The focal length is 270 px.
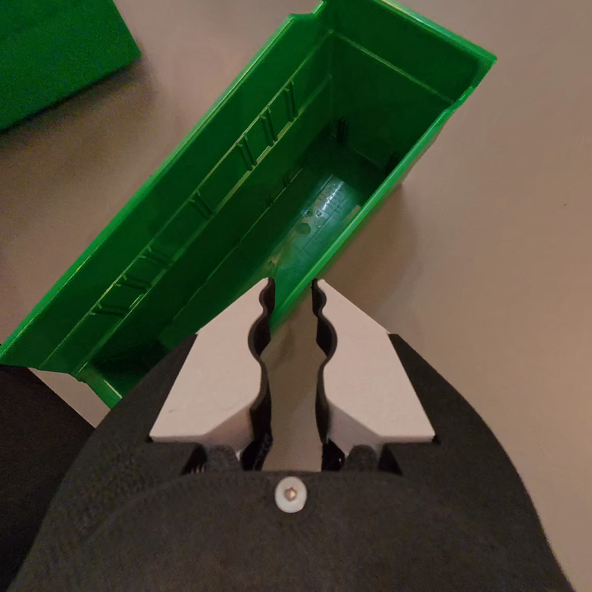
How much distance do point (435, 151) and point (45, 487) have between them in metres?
0.47

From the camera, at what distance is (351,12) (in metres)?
0.16

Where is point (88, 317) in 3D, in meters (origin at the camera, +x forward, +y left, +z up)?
(0.164, 0.127, -0.014)

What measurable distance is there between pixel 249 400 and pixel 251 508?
2.6 centimetres

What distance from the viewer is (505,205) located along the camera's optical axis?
22.8cm

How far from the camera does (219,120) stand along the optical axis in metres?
0.15

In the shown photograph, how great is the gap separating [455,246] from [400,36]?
145 millimetres

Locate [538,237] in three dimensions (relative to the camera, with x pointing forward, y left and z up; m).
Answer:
(0.221, -0.194, 0.046)

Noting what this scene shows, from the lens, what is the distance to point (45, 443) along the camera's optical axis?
25.1cm

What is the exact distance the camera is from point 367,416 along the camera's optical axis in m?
0.07

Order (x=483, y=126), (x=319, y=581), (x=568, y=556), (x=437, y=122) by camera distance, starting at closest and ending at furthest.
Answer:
(x=319, y=581), (x=437, y=122), (x=568, y=556), (x=483, y=126)

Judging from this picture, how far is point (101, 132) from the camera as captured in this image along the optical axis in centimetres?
28.3

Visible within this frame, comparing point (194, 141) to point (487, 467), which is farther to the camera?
point (194, 141)

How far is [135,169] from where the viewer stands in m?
0.27

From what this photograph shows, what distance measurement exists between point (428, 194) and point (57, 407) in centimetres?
39.9

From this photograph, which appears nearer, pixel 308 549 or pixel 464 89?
pixel 308 549

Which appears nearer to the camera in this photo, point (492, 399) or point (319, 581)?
point (319, 581)

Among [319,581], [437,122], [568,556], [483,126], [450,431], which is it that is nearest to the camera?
[319,581]

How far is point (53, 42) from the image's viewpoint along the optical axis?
238 millimetres

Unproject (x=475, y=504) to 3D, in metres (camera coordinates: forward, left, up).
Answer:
(0.050, -0.034, -0.040)

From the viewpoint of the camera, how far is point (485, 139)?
0.24 m

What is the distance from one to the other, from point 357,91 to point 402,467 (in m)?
0.23

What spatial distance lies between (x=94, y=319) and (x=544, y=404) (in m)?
0.32
